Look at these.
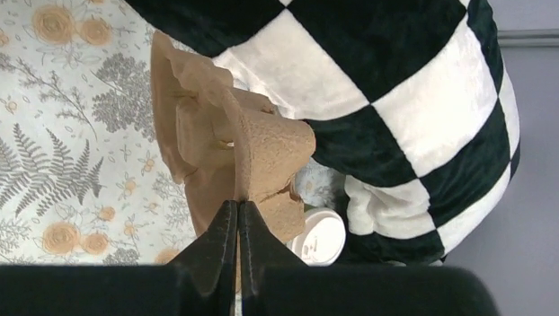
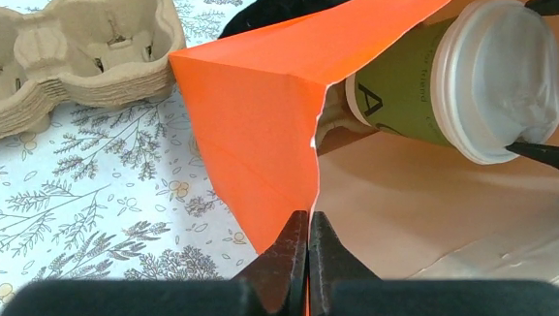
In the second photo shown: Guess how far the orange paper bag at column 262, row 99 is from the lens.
Approximately 16.5 centimetres
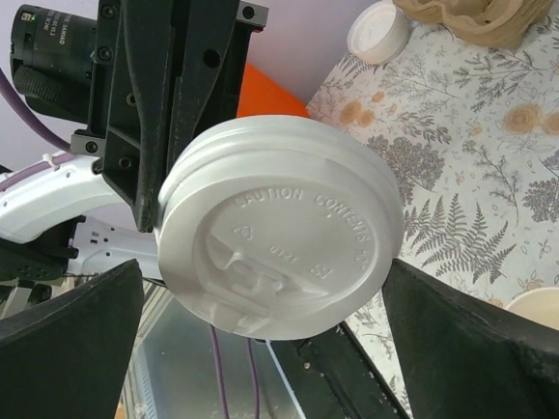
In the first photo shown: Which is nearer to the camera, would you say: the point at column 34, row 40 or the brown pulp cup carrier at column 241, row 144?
The brown pulp cup carrier at column 241, row 144
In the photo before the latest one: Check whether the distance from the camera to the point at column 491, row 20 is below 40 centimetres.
Yep
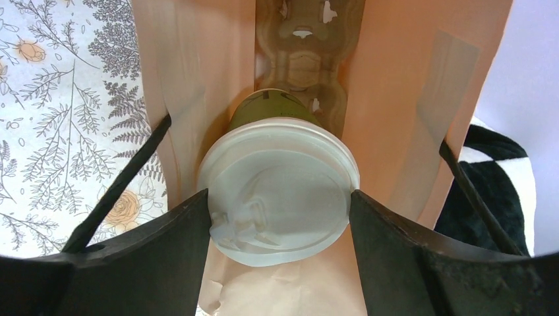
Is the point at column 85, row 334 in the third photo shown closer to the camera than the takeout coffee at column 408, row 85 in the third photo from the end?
Yep
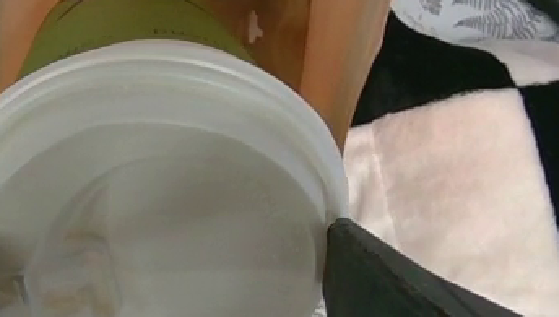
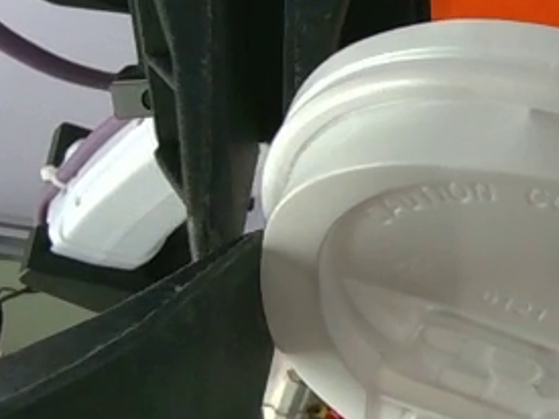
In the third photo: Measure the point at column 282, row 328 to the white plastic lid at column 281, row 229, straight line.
Approximately 4.3 centimetres
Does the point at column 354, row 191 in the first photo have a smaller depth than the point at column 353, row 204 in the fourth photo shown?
Nope
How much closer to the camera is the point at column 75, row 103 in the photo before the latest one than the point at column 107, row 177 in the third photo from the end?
18.2 centimetres
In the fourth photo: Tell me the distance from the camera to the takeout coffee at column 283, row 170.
Approximately 13.3 centimetres
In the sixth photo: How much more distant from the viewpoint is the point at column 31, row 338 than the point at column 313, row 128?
Approximately 90.1 centimetres
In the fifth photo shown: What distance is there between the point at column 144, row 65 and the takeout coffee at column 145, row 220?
Approximately 3.1 centimetres
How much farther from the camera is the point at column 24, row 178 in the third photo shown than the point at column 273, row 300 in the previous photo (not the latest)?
23.4 centimetres
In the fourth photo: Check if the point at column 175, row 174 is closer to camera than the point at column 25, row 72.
Yep
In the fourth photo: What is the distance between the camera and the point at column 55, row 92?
Approximately 28.4 centimetres
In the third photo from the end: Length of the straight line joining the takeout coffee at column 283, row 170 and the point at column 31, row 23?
Approximately 31.6 centimetres
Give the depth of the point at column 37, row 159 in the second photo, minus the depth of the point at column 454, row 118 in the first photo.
-11.3 centimetres
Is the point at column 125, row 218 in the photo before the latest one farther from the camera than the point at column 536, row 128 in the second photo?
Nope
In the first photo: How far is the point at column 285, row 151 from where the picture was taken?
Approximately 16.2 centimetres
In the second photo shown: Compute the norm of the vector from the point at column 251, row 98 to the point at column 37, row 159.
Approximately 28.0 centimetres
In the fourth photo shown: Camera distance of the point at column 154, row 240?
Approximately 8.3 centimetres
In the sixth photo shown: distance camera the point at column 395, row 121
Approximately 11.0 centimetres
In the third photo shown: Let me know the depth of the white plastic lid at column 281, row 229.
Approximately 12.6 centimetres
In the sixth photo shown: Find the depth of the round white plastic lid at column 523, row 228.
Approximately 10.9 centimetres
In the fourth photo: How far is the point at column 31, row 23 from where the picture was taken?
Approximately 27.6 centimetres
